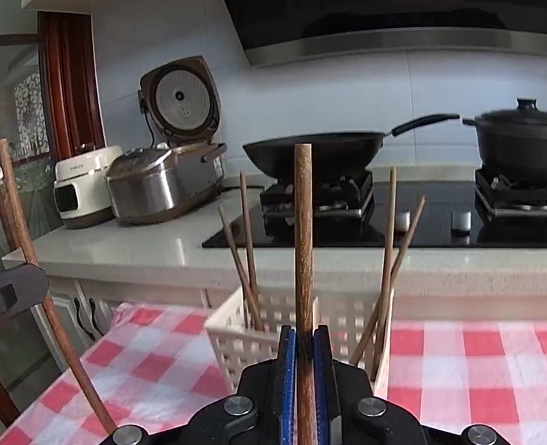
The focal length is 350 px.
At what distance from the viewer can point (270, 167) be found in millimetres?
723

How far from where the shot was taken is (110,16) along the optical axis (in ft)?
3.724

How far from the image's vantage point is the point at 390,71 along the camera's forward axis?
34.85 inches

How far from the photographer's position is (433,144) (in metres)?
0.912

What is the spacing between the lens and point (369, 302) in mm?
303

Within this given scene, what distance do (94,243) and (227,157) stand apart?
0.524 meters

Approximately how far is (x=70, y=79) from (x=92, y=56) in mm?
129

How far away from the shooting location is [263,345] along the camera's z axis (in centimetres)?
26.8

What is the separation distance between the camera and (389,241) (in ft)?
0.915

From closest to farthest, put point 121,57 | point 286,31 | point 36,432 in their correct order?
point 36,432, point 286,31, point 121,57

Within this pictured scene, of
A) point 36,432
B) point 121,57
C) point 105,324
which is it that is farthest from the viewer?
point 121,57

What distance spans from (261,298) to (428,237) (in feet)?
1.014

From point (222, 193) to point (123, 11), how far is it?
86.2cm

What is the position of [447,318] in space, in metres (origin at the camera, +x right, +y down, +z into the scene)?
(0.248, 0.135, 0.446)

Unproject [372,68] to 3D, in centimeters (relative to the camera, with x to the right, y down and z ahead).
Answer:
(27.0, -43.7, 90.0)

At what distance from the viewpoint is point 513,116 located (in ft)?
1.730

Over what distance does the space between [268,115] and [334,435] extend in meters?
1.057

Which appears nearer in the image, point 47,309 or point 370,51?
point 47,309

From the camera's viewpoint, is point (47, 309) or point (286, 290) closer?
point (47, 309)

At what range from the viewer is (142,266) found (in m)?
0.610

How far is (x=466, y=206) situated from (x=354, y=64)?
526 millimetres

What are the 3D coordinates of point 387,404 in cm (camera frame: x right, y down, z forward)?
(2.8, 4.4, 7.5)

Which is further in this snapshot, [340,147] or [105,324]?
[105,324]
